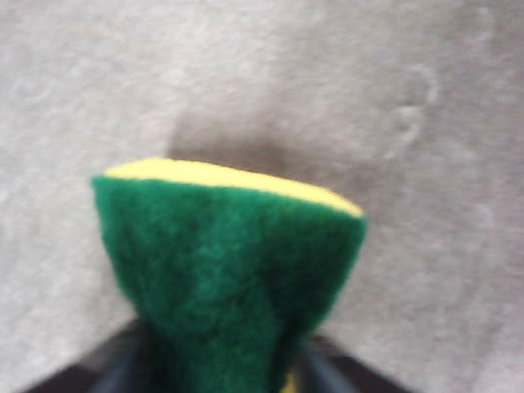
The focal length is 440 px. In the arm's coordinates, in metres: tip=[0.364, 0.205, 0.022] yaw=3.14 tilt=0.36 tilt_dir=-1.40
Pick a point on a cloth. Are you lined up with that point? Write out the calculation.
Cloth: at (229, 268)
Where the gripper would land: (217, 322)
Error right in the picture ≈ 0.004 m
Error up in the picture ≈ 0.018 m
Picture right, in the arm's axes = (cos(yaw), sin(yaw)) = (cos(3.14), sin(3.14)) = (-1.000, 0.002)
Picture up, in the arm's axes = (-sin(yaw), cos(yaw)) = (-0.002, -1.000)
Move = error right × picture right + error up × picture up = 0.004 × (-1.000, 0.002) + 0.018 × (-0.002, -1.000) = (-0.004, -0.018) m
New position = tip + move = (0.364, 0.205) + (-0.004, -0.018) = (0.360, 0.187) m
Distance to move = √((-0.004)² + (-0.018)²) = 0.018 m
Lined up (within 0.02 m)? 0.018 < 0.02, so yes
